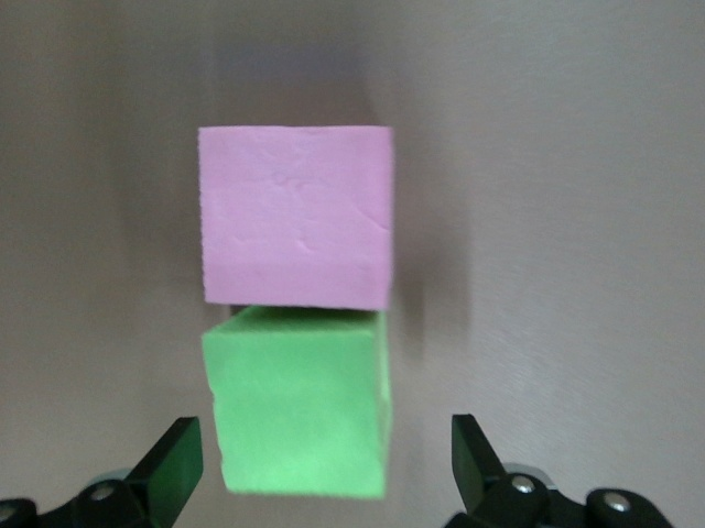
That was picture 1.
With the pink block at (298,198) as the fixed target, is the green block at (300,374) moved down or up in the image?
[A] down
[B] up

[B] up

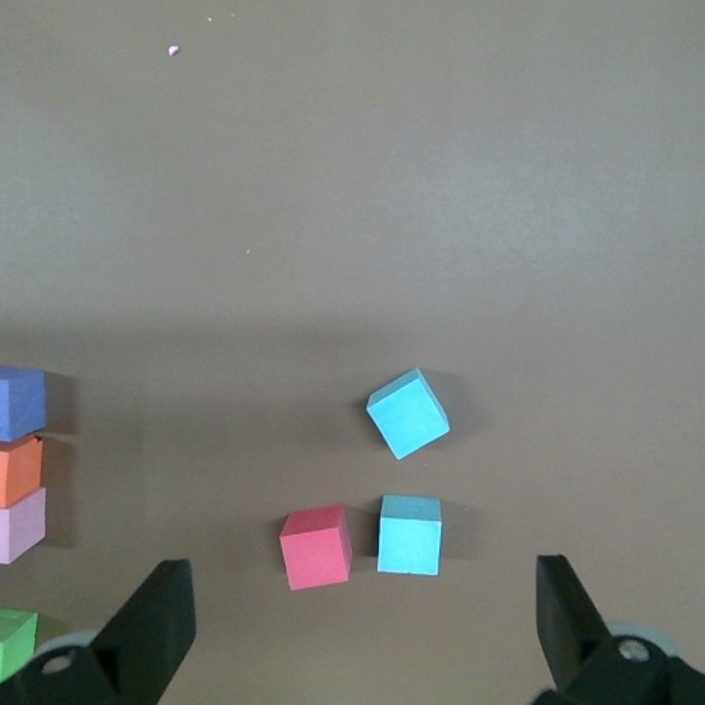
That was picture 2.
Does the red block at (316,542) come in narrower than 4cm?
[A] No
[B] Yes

[A] No

